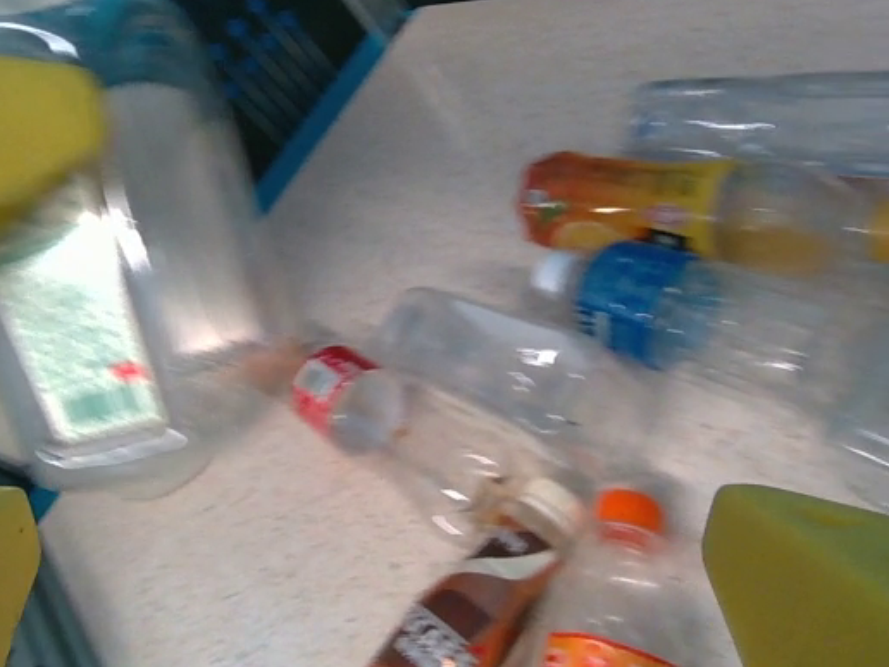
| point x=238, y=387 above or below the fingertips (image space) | above |
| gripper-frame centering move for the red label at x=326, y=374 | left 0.9 inches and down 7.2 inches |
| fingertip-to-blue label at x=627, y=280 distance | 11.4 inches |
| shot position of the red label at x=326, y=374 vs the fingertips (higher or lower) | higher |
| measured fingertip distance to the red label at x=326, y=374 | 13.6 inches |
